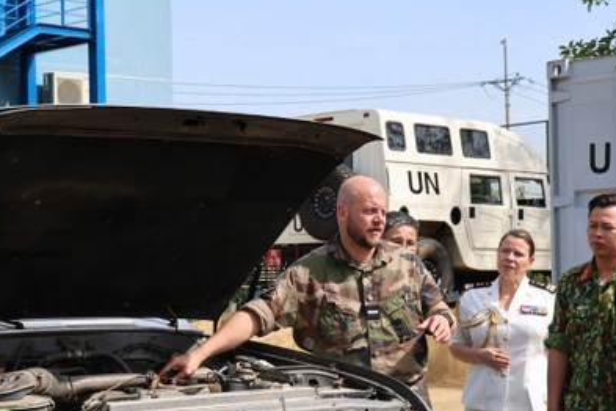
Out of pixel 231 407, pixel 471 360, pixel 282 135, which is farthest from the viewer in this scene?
pixel 471 360

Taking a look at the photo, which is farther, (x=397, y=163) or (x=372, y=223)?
(x=397, y=163)

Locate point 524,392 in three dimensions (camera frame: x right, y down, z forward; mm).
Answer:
(1006, 871, 5682)

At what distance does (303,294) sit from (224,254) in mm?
372

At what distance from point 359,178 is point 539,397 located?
4.71 ft

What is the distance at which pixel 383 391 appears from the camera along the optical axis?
4.37 meters

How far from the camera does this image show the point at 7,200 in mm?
4352

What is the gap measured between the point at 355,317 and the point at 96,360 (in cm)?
106

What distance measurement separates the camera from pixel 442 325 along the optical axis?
4.90 metres

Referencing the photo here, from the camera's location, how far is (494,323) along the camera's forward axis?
19.2 feet

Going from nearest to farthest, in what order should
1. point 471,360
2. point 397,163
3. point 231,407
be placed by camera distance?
point 231,407, point 471,360, point 397,163

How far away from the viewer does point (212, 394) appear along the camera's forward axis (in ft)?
13.5

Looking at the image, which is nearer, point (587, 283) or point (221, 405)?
point (221, 405)

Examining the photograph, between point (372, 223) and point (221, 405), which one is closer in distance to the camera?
point (221, 405)

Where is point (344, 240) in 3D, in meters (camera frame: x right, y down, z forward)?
(0.15, 0.15, 5.07)

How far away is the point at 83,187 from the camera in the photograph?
14.8 ft

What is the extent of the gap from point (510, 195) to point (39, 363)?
14.9 metres

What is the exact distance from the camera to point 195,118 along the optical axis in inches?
170

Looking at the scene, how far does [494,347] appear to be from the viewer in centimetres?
582

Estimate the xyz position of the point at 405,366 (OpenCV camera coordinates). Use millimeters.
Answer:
(403, 667, 5074)

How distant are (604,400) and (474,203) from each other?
13404mm

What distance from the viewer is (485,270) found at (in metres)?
18.4

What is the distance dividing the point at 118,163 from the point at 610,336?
2247 mm
